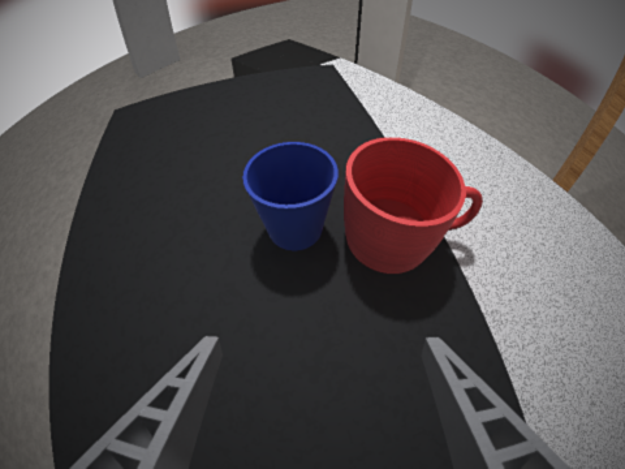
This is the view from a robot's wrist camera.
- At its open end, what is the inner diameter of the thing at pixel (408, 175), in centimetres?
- 8.8 cm
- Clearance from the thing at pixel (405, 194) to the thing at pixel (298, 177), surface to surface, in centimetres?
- 0.6 cm
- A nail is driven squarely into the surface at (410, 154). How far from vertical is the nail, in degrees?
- 89°
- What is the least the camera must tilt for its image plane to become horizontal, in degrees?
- 34°
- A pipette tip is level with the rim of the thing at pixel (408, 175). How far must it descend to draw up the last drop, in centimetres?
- 7.4 cm
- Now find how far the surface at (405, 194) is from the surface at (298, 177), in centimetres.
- 10.8 cm
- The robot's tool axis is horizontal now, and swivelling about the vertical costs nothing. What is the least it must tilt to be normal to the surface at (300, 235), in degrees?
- 9°
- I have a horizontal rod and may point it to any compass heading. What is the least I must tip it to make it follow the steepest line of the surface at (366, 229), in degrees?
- 88°
